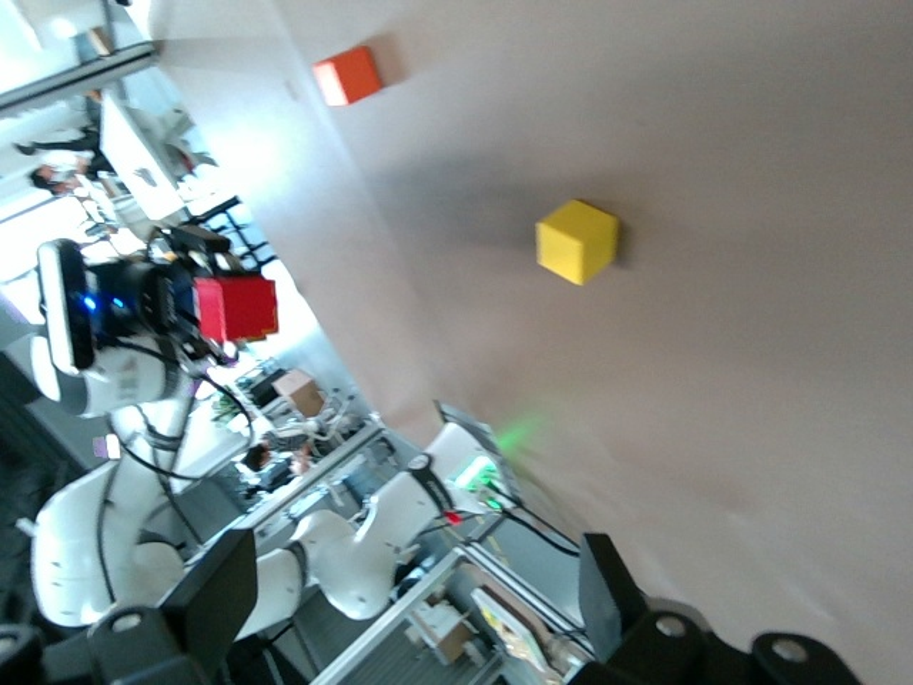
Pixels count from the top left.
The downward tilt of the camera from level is 22°.
